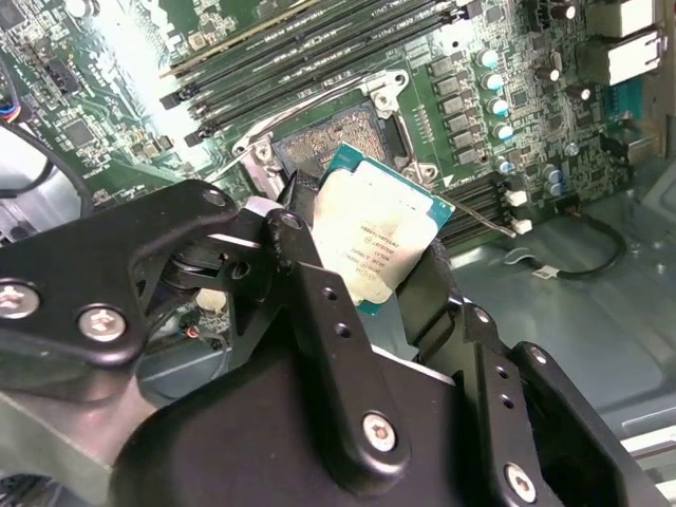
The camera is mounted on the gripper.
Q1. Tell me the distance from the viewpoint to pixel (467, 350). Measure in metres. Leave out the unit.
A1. 0.105

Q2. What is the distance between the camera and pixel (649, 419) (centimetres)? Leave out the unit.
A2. 15.5

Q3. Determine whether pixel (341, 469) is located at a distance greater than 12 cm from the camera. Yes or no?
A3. No

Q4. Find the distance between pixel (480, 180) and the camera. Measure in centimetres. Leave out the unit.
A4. 25.0

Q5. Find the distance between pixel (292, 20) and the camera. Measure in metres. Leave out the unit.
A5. 0.202

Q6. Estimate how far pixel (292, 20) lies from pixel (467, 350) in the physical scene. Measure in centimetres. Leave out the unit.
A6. 17.6

